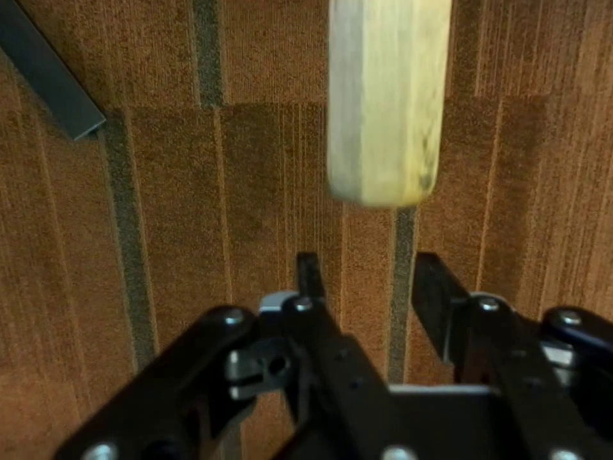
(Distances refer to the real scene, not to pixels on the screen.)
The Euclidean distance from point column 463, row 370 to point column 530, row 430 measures 5.0 cm.
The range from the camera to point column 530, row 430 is 7.6 cm.
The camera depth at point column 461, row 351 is 13.1 cm.
